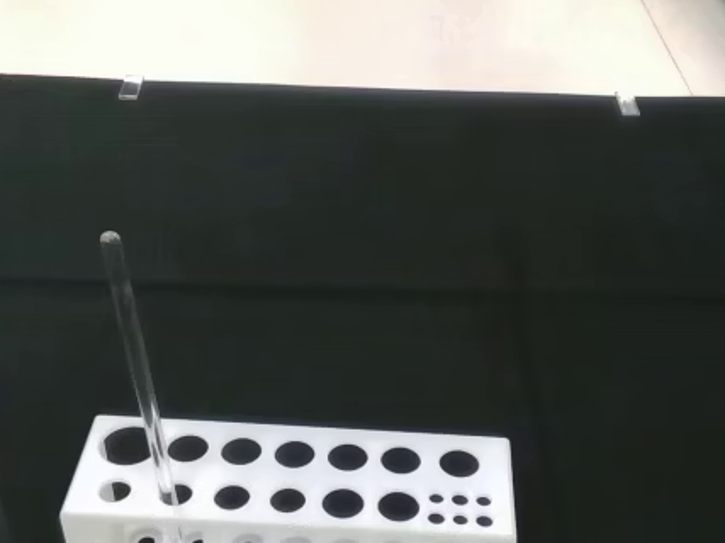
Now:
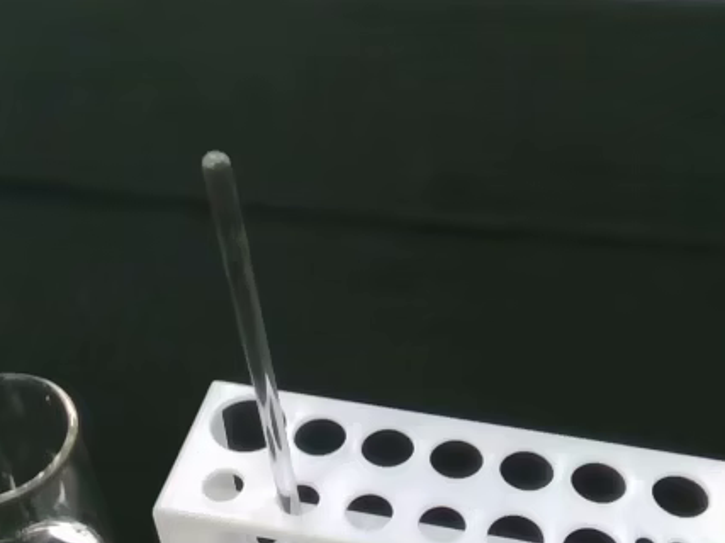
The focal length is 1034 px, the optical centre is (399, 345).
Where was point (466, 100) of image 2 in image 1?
[279, 185]
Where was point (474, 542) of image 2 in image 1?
[312, 510]
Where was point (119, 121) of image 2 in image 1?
out of view
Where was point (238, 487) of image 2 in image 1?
[127, 491]
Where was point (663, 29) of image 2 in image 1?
[436, 120]
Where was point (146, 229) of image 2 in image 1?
[12, 308]
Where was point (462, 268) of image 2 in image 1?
[288, 321]
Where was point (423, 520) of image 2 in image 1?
[273, 499]
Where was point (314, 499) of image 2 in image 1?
[188, 494]
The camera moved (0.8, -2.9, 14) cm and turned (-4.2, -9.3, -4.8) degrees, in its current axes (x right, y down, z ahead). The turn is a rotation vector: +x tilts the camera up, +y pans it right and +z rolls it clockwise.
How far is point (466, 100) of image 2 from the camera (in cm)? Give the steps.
In image 1: (279, 185)
Lens distortion: small
Corrected for the turn = (279, 185) rotated by (4.2, 9.3, 4.8) degrees = (464, 105)
Parallax in y = 105 − 100 = 5 px, too small to triangulate
Estimated depth ≈ 76.6 cm
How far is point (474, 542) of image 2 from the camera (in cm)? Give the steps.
In image 1: (312, 510)
Lens distortion: small
Corrected for the turn = (312, 510) rotated by (4.2, 9.3, 4.8) degrees = (470, 432)
Parallax in y = 432 − 542 = -110 px
Pixels from centre = 432 − 345 = 87 px
Depth = (focal length × move down − pixels from centre × move ahead) ÷ parallax = (1034 × (-2.9) − 87 × 14) ÷ (-110) = (-2998.6 − 1218) ÷ (-110) = -4216.6 ÷ (-110) = 38.3 cm
